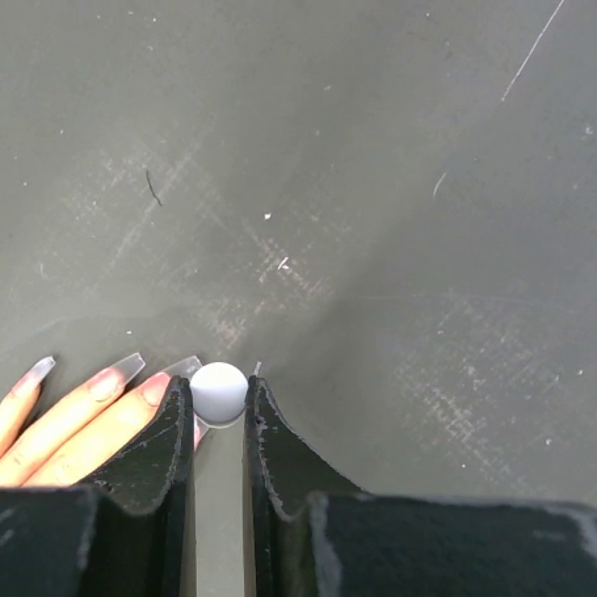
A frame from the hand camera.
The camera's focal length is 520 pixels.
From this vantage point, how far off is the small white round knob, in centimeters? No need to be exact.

13

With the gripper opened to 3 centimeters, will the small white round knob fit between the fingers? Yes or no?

yes

